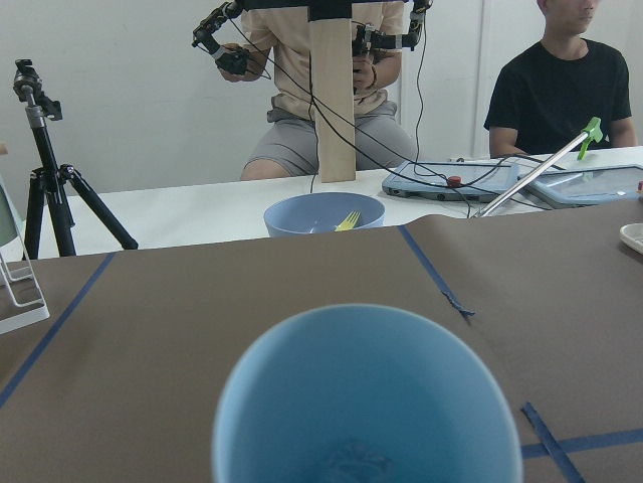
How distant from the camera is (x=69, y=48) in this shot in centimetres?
212.6

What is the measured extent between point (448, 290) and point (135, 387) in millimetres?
314

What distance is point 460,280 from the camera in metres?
0.508

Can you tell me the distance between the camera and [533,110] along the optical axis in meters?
1.609

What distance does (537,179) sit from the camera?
1.054 metres

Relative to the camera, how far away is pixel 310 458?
224mm

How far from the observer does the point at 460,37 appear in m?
2.332

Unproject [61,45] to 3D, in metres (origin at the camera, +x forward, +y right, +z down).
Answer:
(2.117, -1.184, -0.902)

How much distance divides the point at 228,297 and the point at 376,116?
1.178m

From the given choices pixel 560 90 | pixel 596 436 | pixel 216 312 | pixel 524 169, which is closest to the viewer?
pixel 596 436

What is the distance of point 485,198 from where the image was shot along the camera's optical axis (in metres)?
1.000

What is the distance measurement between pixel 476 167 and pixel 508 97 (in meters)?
0.625

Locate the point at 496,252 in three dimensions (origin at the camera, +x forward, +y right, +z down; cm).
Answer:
(56.7, 21.2, 1.0)

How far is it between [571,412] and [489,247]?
0.913 ft

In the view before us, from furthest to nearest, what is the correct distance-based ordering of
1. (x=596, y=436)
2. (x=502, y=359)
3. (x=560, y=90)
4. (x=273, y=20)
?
(x=560, y=90)
(x=273, y=20)
(x=502, y=359)
(x=596, y=436)

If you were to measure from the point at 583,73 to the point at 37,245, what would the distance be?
167.6 centimetres

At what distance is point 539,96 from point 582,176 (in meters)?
0.673

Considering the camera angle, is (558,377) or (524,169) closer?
(558,377)

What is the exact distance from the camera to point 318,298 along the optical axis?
493mm

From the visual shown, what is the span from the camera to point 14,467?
313 millimetres

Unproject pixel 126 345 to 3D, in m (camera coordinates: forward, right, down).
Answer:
(0.436, -0.183, 0.095)

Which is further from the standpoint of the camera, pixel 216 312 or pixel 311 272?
pixel 311 272

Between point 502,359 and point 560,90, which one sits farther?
point 560,90
